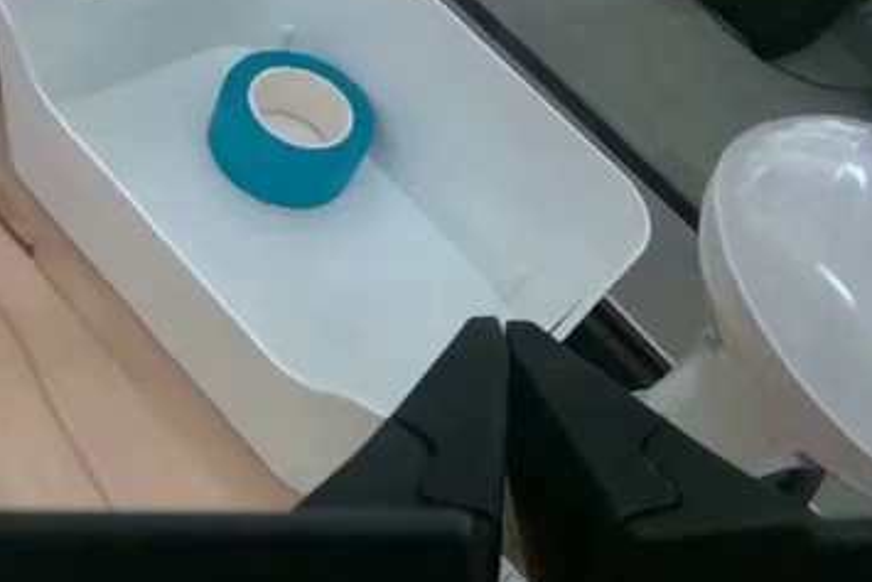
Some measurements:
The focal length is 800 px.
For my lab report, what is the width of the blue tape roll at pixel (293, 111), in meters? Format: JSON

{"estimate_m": 0.059}

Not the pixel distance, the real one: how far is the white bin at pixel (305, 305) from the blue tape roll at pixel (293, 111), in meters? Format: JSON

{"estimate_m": 0.078}

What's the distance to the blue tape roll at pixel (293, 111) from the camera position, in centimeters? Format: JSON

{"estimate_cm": 31.7}

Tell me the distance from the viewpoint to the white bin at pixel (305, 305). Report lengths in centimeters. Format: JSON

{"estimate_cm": 29.4}

